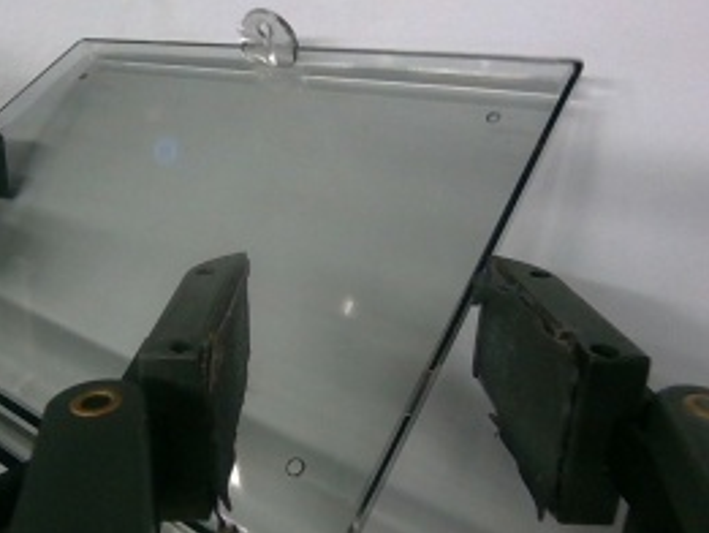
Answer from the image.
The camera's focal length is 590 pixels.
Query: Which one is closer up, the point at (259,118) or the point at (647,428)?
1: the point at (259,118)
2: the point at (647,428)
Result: 2: the point at (647,428)
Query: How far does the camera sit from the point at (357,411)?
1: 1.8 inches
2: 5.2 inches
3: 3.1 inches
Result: 2: 5.2 inches
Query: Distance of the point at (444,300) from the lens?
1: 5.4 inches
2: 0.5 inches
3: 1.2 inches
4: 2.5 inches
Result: 1: 5.4 inches
